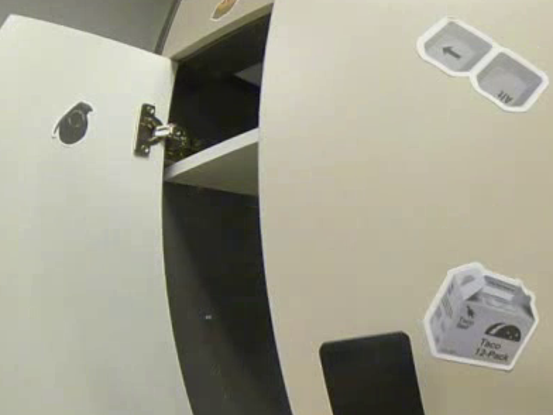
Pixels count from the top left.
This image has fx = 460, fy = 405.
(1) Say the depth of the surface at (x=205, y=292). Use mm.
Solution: Around 506 millimeters.
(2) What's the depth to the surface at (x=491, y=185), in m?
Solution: Around 0.217 meters.
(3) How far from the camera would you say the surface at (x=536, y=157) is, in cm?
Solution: Around 20.9 centimeters.
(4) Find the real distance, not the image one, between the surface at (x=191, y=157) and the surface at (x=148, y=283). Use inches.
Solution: Around 5.6 inches.
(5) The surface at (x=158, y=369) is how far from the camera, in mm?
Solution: Around 414 millimeters.
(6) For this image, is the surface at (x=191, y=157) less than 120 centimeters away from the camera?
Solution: Yes.
